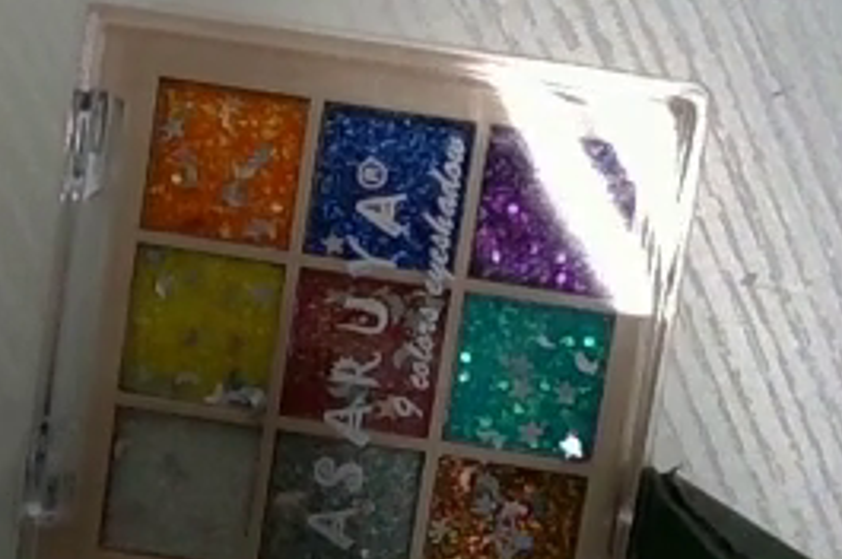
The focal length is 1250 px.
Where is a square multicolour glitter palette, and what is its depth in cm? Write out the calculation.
Location: (366, 281)
Edges: (55, 297), (652, 386)
Size in pixels = sqrt((652 - 55)^2 + (386 - 297)^2) = 604 px
Physical size ≈ 7.2 cm
Depth = focal length * physical size / size in pixels = 1250 * 7.2 / 604 = 14.9 cm
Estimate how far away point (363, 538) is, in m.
0.150
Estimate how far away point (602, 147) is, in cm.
14.4
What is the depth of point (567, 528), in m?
0.149
